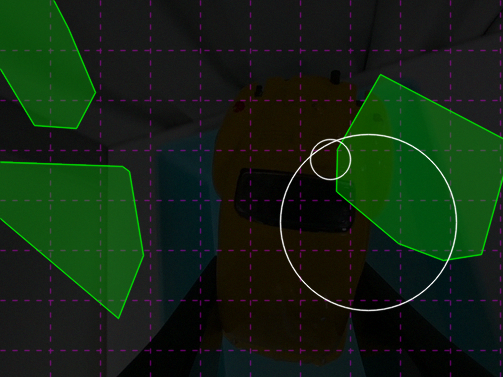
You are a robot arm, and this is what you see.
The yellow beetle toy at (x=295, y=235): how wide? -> about 1.4 inches
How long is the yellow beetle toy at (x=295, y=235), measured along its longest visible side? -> about 3.1 inches
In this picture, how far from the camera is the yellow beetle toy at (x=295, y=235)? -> about 2.8 inches
